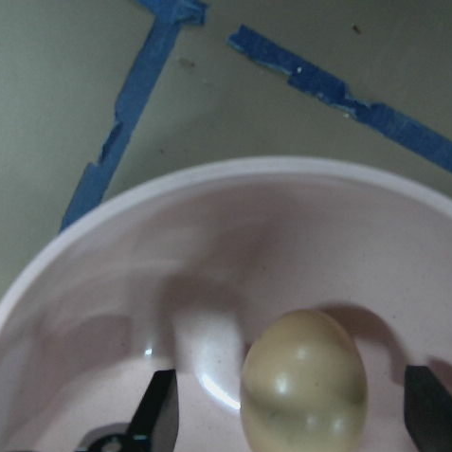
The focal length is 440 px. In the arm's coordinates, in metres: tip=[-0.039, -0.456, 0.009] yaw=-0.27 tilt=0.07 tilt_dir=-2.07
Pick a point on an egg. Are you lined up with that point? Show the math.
Egg: pixel (303, 374)
Going straight down, the gripper lands at: (288, 386)
Gap right in the image: about 0.002 m
Gap up in the image: about 0.017 m
Image right, in the arm's axes = (cos(yaw), sin(yaw)) = (cos(-0.27), sin(-0.27)) = (0.964, -0.267)
Image up, in the arm's axes = (-sin(yaw), cos(yaw)) = (0.267, 0.964)
Move = gap right * image right + gap up * image up = 0.002 * (0.964, -0.267) + 0.017 * (0.267, 0.964) = (0.006, 0.016) m
Goal = tip + move = (-0.039, -0.456) + (0.006, 0.016) = (-0.033, -0.440) m
Length of the move = sqrt(0.006^2 + 0.016^2) = 0.017 m
Lined up (within 0.02 m)? 0.017 < 0.02, so yes
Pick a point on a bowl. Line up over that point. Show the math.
Bowl: pixel (172, 275)
Going straight down, the gripper lands at: (288, 386)
Gap right in the image: about -0.041 m
Gap up in the image: about 0.042 m
Image right, in the arm's axes = (cos(yaw), sin(yaw)) = (cos(-0.27), sin(-0.27)) = (0.964, -0.267)
Image up, in the arm's axes = (-sin(yaw), cos(yaw)) = (0.267, 0.964)
Move = gap right * image right + gap up * image up = -0.041 * (0.964, -0.267) + 0.042 * (0.267, 0.964) = (-0.028, 0.051) m
Goal = tip + move = (-0.039, -0.456) + (-0.028, 0.051) = (-0.067, -0.405) m
Length of the move = sqrt((-0.028)^2 + 0.051^2) = 0.058 m
Lined up to begin with (within 0.02 m)? 0.058 >= 0.02, so no
